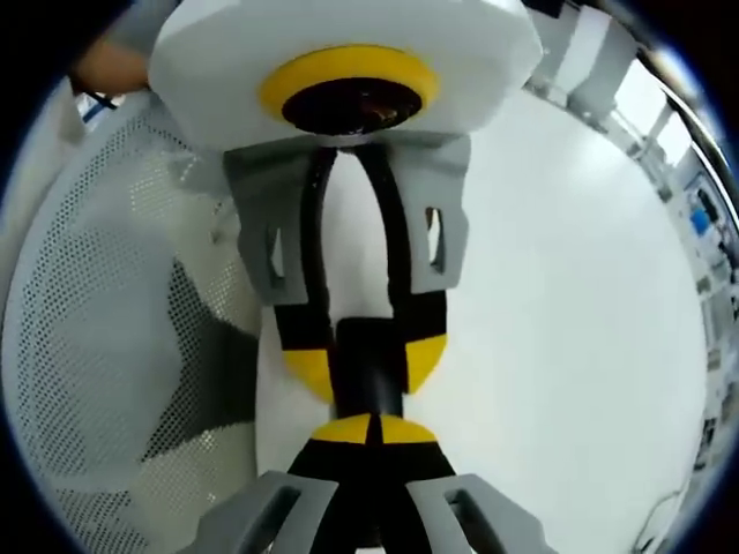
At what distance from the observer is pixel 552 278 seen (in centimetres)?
17.7

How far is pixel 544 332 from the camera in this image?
16.0 cm

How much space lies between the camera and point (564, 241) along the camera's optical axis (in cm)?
19.4

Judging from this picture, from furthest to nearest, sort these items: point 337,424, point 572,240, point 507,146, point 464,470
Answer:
point 507,146
point 572,240
point 464,470
point 337,424

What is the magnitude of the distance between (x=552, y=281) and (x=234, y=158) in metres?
0.241

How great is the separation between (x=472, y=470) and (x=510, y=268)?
15.9 centimetres

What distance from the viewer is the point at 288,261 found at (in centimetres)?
9.0

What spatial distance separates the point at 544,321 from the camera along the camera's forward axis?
0.536ft

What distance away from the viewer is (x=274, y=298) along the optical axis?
96 millimetres

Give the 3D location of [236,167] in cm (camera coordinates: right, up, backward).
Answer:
(-4.7, 4.4, -6.7)

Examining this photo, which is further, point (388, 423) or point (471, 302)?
point (471, 302)

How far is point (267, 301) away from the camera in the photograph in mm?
96

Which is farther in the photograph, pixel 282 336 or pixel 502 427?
pixel 502 427

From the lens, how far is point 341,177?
203mm

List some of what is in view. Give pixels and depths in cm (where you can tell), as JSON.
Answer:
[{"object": "white table", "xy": [555, 287], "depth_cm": 17.5}, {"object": "white mesh chair", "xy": [105, 346]}, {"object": "remote", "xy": [370, 367], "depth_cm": 13.2}]

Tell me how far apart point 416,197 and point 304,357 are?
0.278ft

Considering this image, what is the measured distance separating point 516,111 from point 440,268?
474 millimetres

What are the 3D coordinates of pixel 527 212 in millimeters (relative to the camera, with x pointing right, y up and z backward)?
(159, 85, -202)
